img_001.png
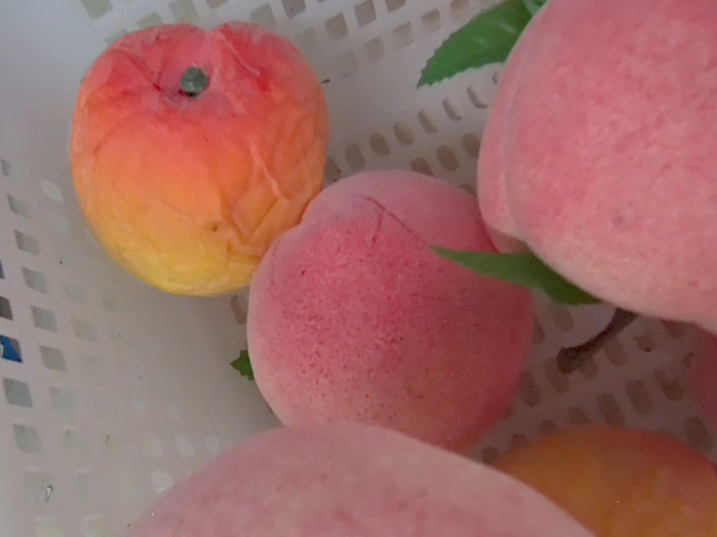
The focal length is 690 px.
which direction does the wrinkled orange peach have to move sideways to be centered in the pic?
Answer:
right
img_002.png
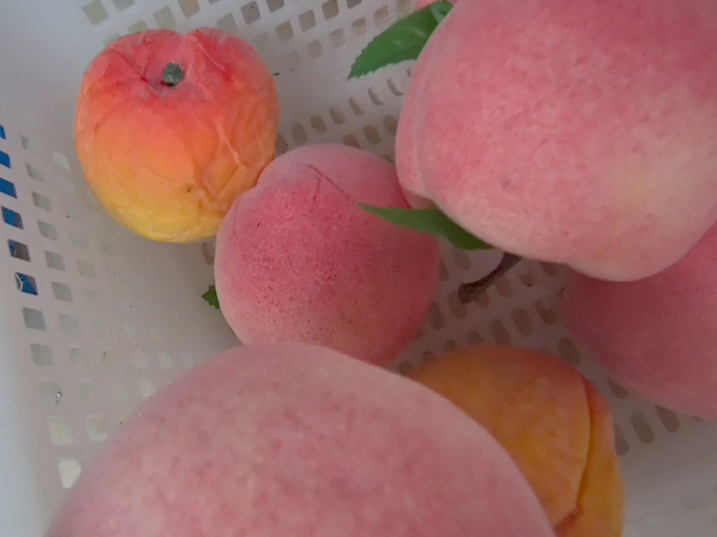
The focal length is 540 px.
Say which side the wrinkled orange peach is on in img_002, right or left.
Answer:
left
